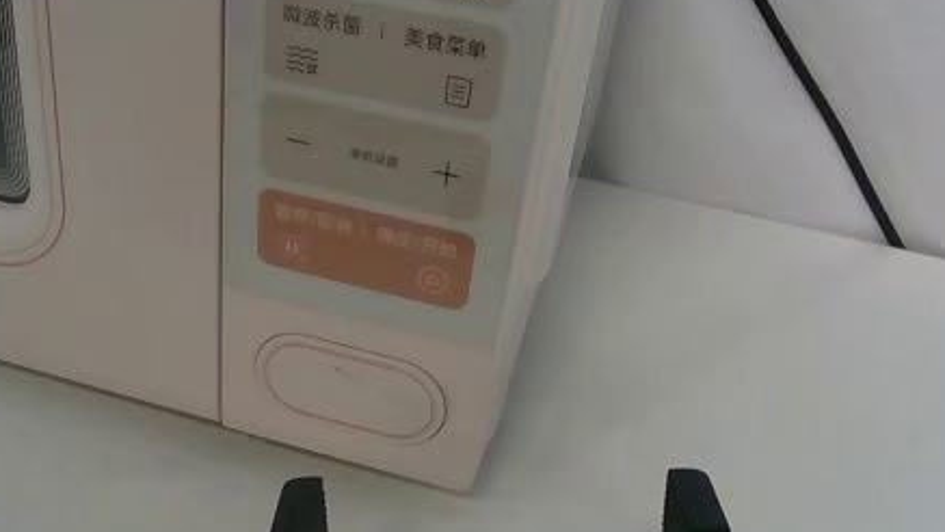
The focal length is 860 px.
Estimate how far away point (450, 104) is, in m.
0.201
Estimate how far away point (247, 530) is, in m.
0.247
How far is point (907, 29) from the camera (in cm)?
43.2
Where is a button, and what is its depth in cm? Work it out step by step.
Location: (323, 379)
Opposite edges: (258, 362), (444, 412)
Apparent size = √((444 − 258)² + (412 − 362)²) = 193 px
Physical size ≈ 5.6 cm
Depth = focal length × physical size / apparent size = 860 × 5.6 / 193 = 25.0 cm
